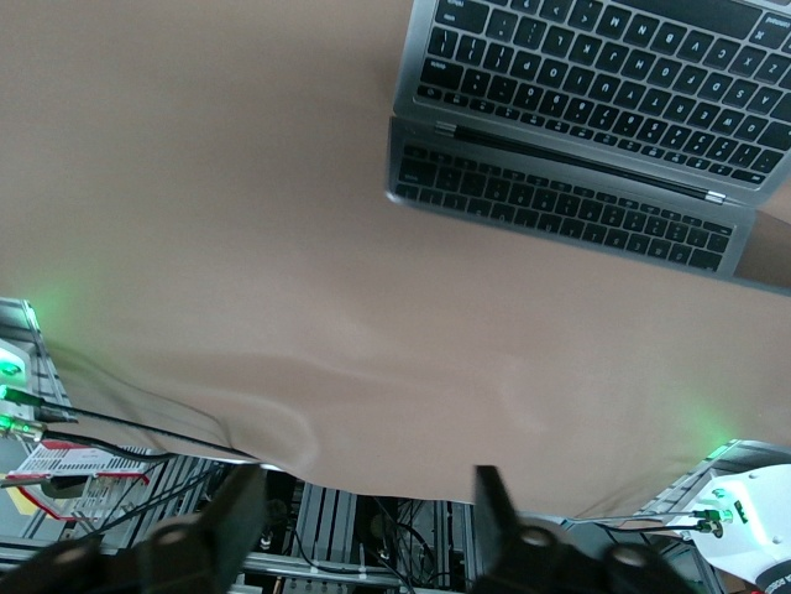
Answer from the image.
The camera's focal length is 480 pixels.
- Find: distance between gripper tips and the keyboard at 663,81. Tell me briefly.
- 32 cm away.
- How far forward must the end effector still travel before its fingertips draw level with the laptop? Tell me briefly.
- Approximately 19 cm.
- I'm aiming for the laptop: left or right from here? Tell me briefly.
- right
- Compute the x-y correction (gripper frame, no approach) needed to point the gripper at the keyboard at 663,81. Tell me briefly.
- Shift 19 cm to the right and 20 cm up.
